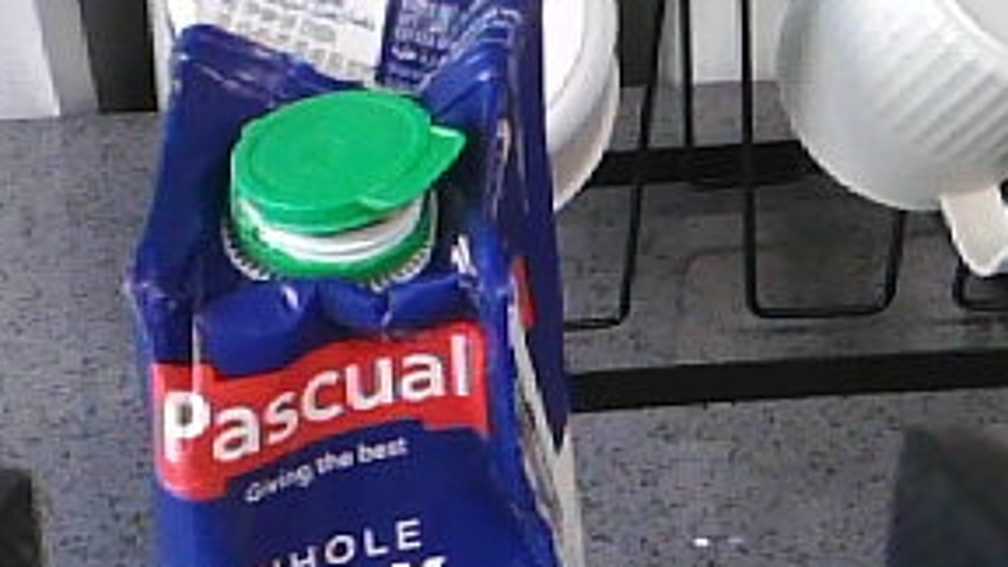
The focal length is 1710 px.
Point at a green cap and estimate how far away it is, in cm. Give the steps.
Pixel: (341, 162)
Edge pixels: (232, 182), (435, 182)
Span in the image = 435 − 232 = 203 px
Actual span ≈ 3.0 cm
Depth = focal length × actual span / span in the image = 1710 × 3.0 / 203 = 25.3 cm
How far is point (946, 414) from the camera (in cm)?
49.9
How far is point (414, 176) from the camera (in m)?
0.241
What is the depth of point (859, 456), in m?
0.483
